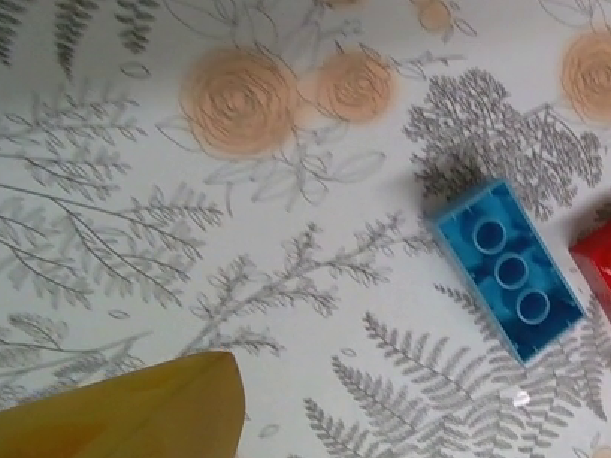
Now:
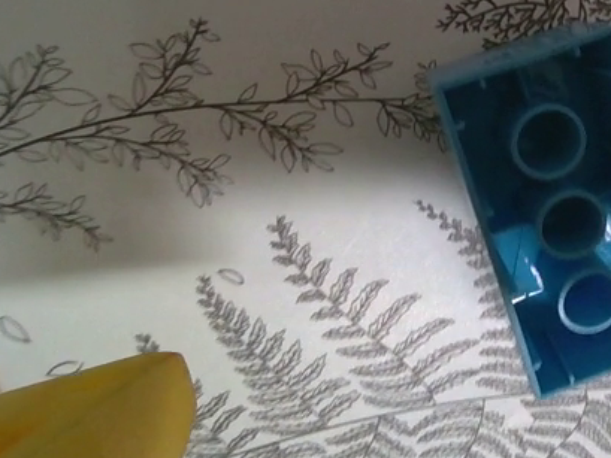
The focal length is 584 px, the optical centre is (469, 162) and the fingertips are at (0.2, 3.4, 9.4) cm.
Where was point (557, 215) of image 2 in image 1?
[504, 268]
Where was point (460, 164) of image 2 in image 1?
[454, 257]
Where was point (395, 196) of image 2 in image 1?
[422, 286]
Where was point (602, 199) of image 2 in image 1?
[522, 255]
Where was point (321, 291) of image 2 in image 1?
[396, 348]
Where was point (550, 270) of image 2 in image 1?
[508, 297]
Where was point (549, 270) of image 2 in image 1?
[508, 297]
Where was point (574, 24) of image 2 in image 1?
[486, 178]
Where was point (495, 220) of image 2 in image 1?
[476, 278]
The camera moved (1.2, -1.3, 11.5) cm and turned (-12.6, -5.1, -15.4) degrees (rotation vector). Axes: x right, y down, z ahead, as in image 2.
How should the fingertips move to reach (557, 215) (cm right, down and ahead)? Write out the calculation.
In image 1: (504, 268)
Lens distortion: small
Without the rotation = (504, 268) rotated by (12.6, 5.1, 15.4) degrees = (543, 153)
Disparity in y = 153 - 215 = -62 px
Pixels from centre = 153 - 162 = -9 px
Depth = (focal length * move down - pixels from centre * move ahead) / disparity = (584 * (-1.3) - (-9) * 11.5) / (-62) = (-759.2 - (-103.5)) / (-62) = -655.7 / (-62) = 10.6 cm
Right of the camera = (x - centre x) * depth / focal length = (557 - 469) * 10.6 / 584 = 1.6 cm
Down from the camera = (y - centre y) * depth / focal length = (215 - 162) * 10.6 / 584 = 1.0 cm
Offset = (right, down, depth) - fingertips = (1.6, 1.0, 10.6) - (0.2, 3.4, 9.4) = (1.4, -2.4, 1.2) cm
Would the fingertips close on that exact spot? no
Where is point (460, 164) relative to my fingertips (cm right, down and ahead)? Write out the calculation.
In image 1: (454, 257)
Lens distortion: small
Without the rotation = (454, 257) rotated by (12.6, 5.1, 15.4) degrees = (498, 129)
Disparity in x = 498 - 460 = 38 px
Pixels from centre = 498 - 469 = 29 px
Depth = (focal length * move right - pixels from centre * move ahead) / disparity = (584 * 1.2 - 29 * 11.5) / 38 = (700.8 - 333.5) / 38 = 367.3 / 38 = 9.7 cm
Right of the camera = (x - centre x) * depth / focal length = (460 - 469) * 9.7 / 584 = -0.1 cm
Down from the camera = (y - centre y) * depth / focal length = (164 - 162) * 9.7 / 584 = 0.0 cm
Offset = (right, down, depth) - fingertips = (-0.1, 0.0, 9.7) - (0.2, 3.4, 9.4) = (-0.3, -3.4, 0.3) cm
Would the fingertips close on that exact spot? no
